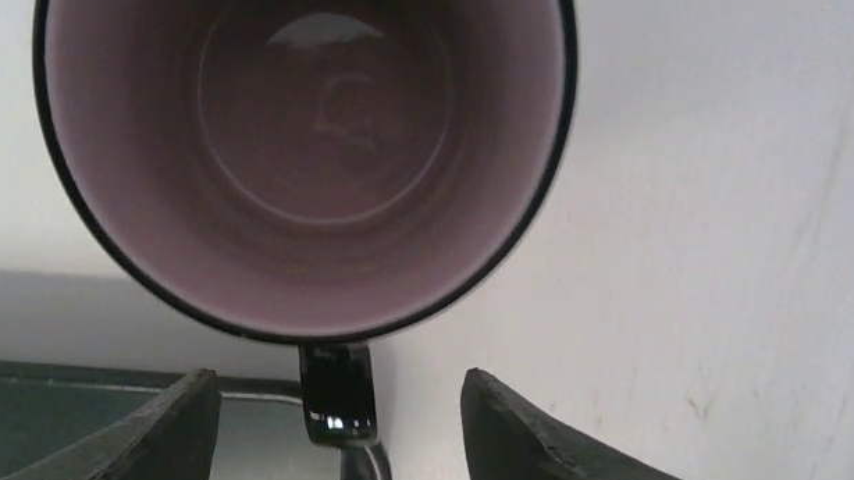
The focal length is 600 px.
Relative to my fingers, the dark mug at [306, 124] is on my left.
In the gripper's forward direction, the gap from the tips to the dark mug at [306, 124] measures 0.07 m.
